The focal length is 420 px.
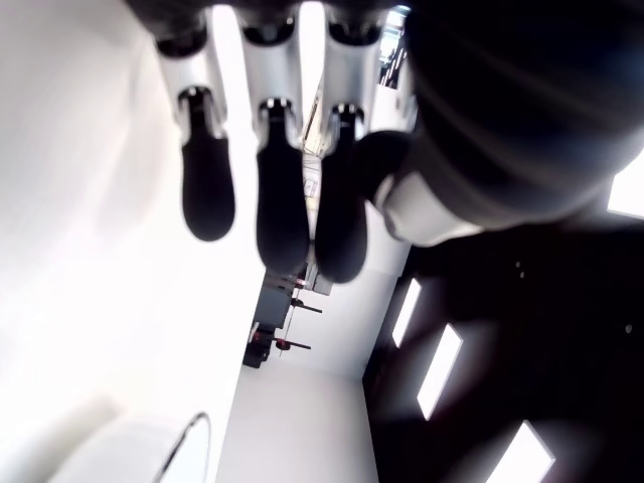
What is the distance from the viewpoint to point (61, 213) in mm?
82

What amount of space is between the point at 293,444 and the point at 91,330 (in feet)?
11.477

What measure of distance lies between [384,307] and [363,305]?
213 mm

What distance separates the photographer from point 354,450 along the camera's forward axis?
336.2 centimetres

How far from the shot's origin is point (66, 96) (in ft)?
0.229

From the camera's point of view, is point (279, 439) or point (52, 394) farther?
point (279, 439)

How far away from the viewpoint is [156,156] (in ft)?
0.409

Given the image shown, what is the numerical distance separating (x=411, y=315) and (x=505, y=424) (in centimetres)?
183.1

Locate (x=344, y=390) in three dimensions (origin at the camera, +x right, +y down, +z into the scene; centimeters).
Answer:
(25.0, 148.7, 406.8)

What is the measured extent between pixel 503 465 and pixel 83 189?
240.9 cm

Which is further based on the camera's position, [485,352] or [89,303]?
[485,352]

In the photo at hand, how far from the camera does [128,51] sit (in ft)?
0.285

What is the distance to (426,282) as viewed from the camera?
3.937 meters

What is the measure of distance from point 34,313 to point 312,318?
4.026 m

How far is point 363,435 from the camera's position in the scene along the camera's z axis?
3562 mm

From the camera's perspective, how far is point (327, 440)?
11.067ft

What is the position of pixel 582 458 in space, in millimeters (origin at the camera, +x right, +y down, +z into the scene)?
(1342, 1100, 1537)

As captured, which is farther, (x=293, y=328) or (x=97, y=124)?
(x=293, y=328)

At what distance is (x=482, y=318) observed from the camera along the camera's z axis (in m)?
2.943

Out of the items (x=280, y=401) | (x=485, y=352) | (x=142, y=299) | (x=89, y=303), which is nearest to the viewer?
(x=89, y=303)

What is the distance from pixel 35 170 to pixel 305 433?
12.081 ft

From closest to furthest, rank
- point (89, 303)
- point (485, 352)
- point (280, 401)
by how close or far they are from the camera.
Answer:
point (89, 303) → point (485, 352) → point (280, 401)

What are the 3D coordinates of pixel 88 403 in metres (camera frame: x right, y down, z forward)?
(-0.075, 0.051, 0.111)
